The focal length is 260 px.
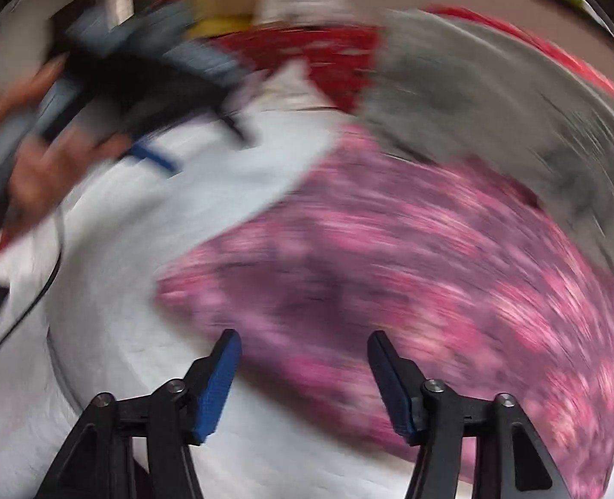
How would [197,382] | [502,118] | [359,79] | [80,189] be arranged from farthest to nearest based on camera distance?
1. [359,79]
2. [80,189]
3. [502,118]
4. [197,382]

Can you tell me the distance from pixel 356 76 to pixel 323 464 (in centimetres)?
61.3

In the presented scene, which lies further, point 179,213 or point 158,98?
point 179,213

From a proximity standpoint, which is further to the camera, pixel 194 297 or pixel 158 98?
pixel 194 297

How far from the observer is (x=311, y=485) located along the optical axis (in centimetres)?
10.3

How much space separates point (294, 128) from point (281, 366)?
1.367ft

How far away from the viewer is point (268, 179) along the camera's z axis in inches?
12.29

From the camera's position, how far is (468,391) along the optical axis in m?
0.108

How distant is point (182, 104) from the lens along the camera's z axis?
4.72 inches

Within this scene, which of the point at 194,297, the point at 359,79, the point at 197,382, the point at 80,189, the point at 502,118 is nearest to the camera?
the point at 197,382

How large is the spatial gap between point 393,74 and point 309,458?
461 mm

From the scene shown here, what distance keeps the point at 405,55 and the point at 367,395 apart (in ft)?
1.419

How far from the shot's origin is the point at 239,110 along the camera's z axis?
51.1cm

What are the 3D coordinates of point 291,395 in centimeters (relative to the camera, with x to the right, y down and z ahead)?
(-0.9, 8.9, 14.3)

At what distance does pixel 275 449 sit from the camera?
0.389 feet

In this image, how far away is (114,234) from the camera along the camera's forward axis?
24.7cm

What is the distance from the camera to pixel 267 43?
1.831 feet

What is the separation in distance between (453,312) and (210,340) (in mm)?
161

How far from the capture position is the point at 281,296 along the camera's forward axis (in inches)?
6.21

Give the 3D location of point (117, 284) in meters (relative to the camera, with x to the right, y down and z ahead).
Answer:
(-0.178, 0.030, 0.200)

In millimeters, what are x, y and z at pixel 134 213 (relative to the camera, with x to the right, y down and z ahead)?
(-212, -48, 273)

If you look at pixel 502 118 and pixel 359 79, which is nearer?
pixel 502 118

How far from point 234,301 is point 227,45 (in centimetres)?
85.5
